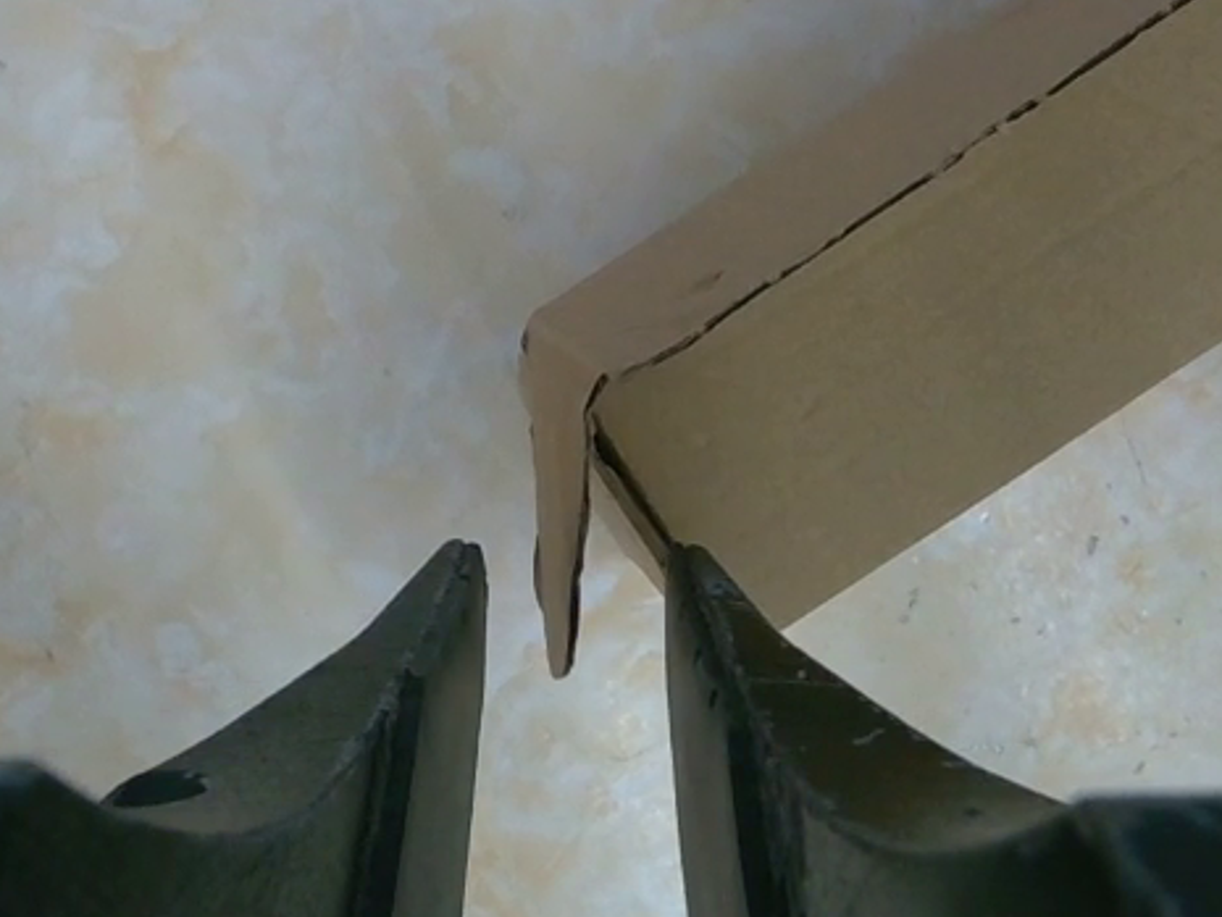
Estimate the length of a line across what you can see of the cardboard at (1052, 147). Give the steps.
Actual span ≈ 6.8 cm
Endpoints: (976, 30), (1191, 359)
Span in the image = √((1191 − 976)² + (359 − 30)²) = 393 px
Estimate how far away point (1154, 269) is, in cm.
18.1
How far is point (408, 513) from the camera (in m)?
0.358
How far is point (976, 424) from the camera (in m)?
0.182
